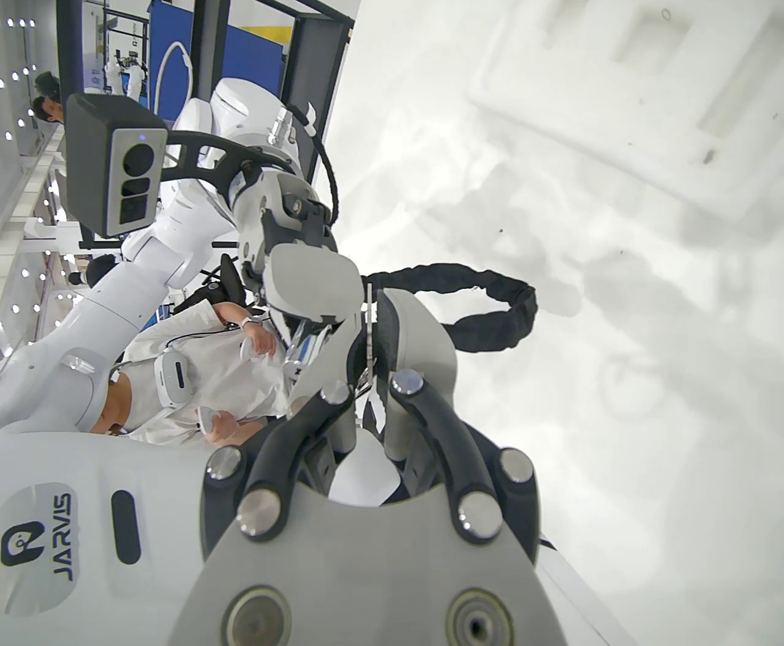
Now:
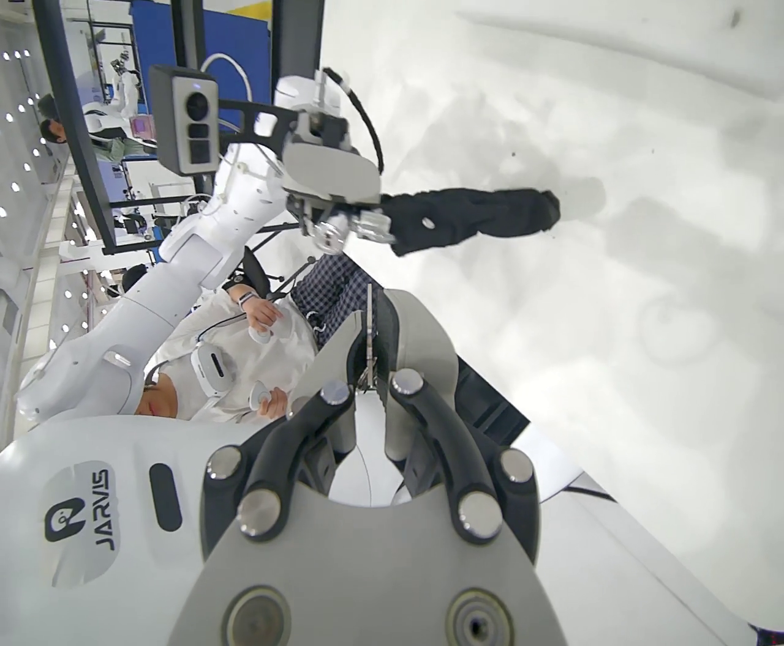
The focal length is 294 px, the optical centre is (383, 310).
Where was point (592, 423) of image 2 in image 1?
[548, 482]
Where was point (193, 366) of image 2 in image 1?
[155, 371]
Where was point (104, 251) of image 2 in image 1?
[80, 244]
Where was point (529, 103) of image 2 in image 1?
[521, 190]
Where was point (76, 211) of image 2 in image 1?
[50, 189]
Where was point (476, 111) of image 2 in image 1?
[474, 186]
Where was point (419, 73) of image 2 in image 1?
[427, 140]
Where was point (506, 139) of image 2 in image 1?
[497, 216]
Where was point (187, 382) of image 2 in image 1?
[145, 387]
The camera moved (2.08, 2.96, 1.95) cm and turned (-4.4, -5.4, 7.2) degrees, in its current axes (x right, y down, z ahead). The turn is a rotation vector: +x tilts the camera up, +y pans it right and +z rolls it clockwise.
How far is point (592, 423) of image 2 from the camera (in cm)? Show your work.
Same point in image 1: (548, 482)
Lens distortion: too large to triangulate
Depth by eye: about 34.3 cm
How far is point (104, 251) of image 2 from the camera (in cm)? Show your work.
Same point in image 1: (80, 244)
Lens distortion: too large to triangulate
Depth by eye: about 83.0 cm
